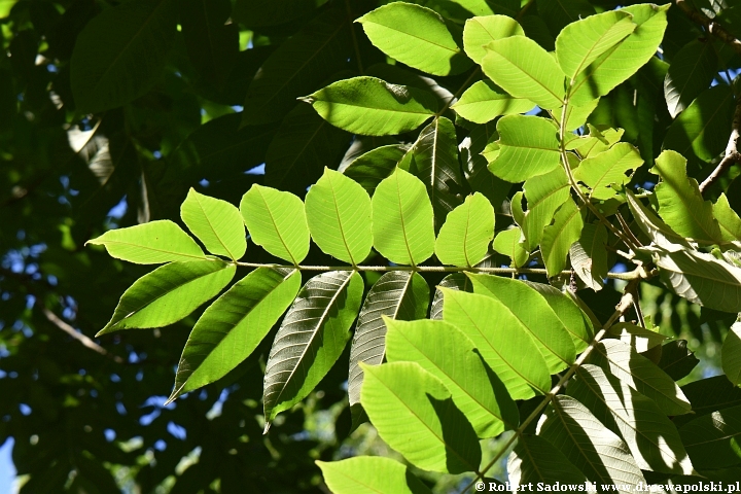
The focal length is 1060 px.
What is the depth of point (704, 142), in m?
0.779
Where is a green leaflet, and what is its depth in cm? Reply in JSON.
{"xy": [311, 339], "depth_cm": 64.4}
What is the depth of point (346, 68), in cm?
85.3
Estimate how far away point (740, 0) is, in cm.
80.9
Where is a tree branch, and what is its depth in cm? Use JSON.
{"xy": [729, 150], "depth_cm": 70.7}
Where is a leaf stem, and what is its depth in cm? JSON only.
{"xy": [564, 379], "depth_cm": 58.4}
